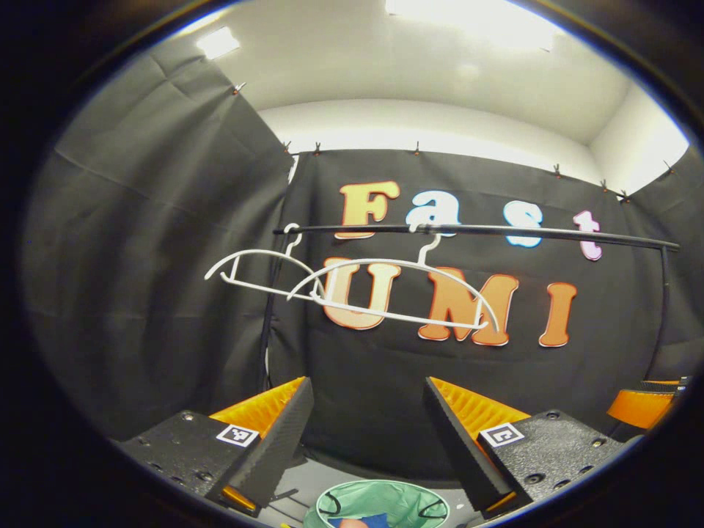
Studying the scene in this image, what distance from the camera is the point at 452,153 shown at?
36.60 inches

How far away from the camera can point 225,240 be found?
0.826 metres

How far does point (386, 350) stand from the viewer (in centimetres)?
79.8

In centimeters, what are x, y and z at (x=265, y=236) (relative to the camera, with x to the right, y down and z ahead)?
(-40.1, -14.4, 103.1)

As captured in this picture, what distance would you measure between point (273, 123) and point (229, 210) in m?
1.621

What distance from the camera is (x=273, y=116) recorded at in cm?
182.7

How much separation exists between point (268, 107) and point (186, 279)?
7.288 ft

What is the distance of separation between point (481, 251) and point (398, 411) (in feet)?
2.456

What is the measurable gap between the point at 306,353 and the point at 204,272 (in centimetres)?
55.8

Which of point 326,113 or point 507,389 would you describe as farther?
point 326,113

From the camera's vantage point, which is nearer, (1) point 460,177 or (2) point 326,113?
(1) point 460,177

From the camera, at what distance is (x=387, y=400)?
72.7 centimetres

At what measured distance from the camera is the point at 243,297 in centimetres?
94.9

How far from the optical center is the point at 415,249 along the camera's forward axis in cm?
84.9

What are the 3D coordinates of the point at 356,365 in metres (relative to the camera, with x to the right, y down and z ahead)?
(0.009, 0.440, 0.819)

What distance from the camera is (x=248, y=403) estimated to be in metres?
0.102

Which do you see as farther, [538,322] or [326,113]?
[326,113]
